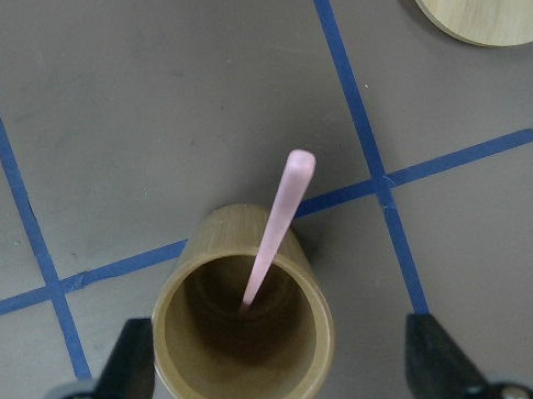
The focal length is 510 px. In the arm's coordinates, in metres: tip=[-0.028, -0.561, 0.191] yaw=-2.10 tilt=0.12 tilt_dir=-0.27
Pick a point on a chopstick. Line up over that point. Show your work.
Chopstick: at (275, 229)
Going straight down, the gripper lands at: (267, 240)
Error right in the image ≈ 0.001 m
Error up in the image ≈ 0.031 m
Image right, in the arm's axes = (cos(yaw), sin(yaw)) = (cos(-2.10), sin(-2.10)) = (-0.505, -0.863)
Image up, in the arm's axes = (-sin(yaw), cos(yaw)) = (0.863, -0.505)
Move = error right × image right + error up × image up = 0.001 × (-0.505, -0.863) + 0.031 × (0.863, -0.505) = (0.026, -0.017) m
Target = tip + move = (-0.028, -0.561) + (0.026, -0.017) = (-0.002, -0.578) m
Length of the move = √(0.026² + (-0.017)²) = 0.031 m
Already lined up (within 0.02 m)? 0.031 ≥ 0.02, so no
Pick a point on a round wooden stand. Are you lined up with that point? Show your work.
Round wooden stand: at (497, 7)
Going straight down, the gripper lands at: (267, 240)
Error right in the image ≈ 0.150 m
Error up in the image ≈ 0.151 m
Image right, in the arm's axes = (cos(yaw), sin(yaw)) = (cos(-2.10), sin(-2.10)) = (-0.505, -0.863)
Image up, in the arm's axes = (-sin(yaw), cos(yaw)) = (0.863, -0.505)
Move = error right × image right + error up × image up = 0.150 × (-0.505, -0.863) + 0.151 × (0.863, -0.505) = (0.055, -0.206) m
Target = tip + move = (-0.028, -0.561) + (0.055, -0.206) = (0.027, -0.767) m
Length of the move = √(0.055² + (-0.206)²) = 0.213 m
Lined up (within 0.02 m)? 0.213 ≥ 0.02, so no
